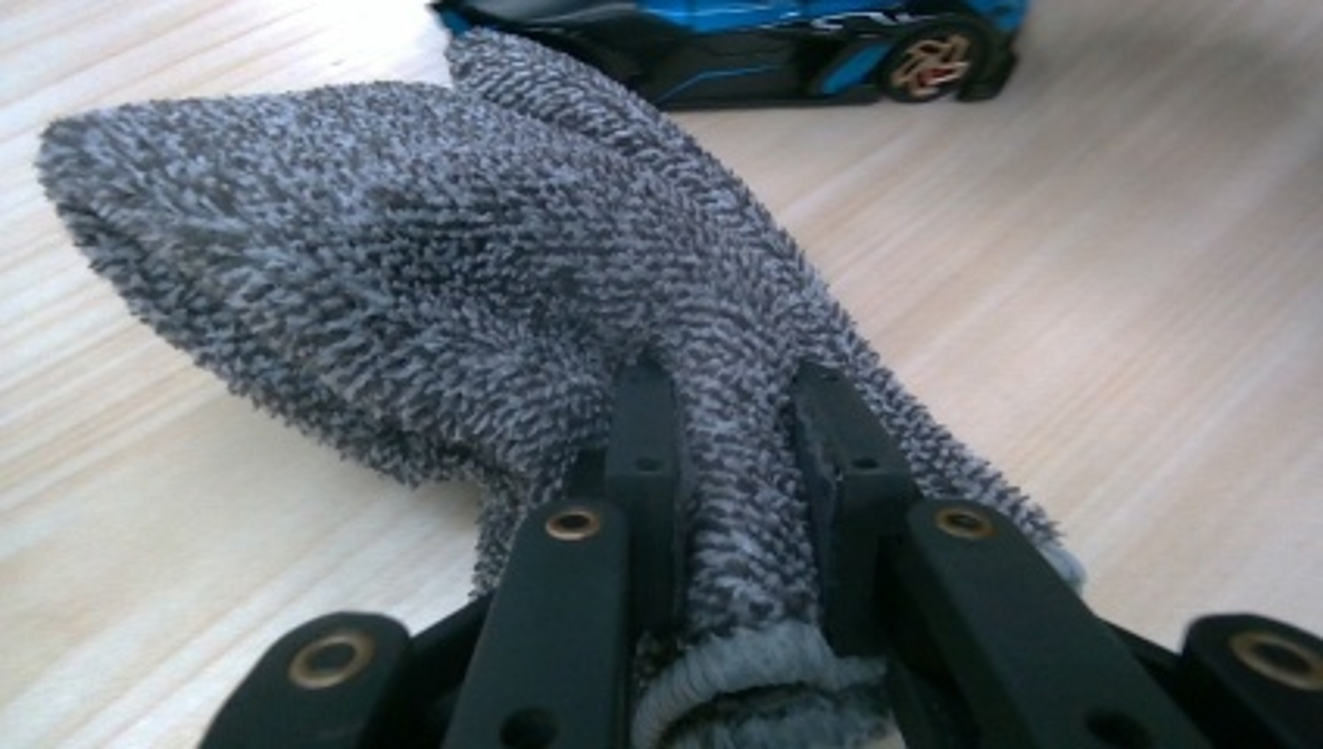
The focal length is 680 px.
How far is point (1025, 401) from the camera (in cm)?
13.2
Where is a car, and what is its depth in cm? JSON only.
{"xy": [700, 54], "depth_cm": 14.8}
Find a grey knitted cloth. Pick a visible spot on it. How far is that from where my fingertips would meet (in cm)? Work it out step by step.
Where the fingertips would meet: at (719, 419), depth: about 11.4 cm
Grey knitted cloth: at (407, 251), depth: about 8.3 cm
Forward = object depth - fingertip depth = 8.3 - 11.4 = -3.1 cm
Right of the fingertips: about -4.1 cm
Down from the fingertips: about -2.3 cm
Total distance = sqrt(forward^2 + right^2 + down^2) = sqrt((-3.1)^2 + (-4.1)^2 + (-2.3)^2) = 5.6 cm
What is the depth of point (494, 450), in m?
0.087
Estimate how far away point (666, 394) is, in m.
0.087
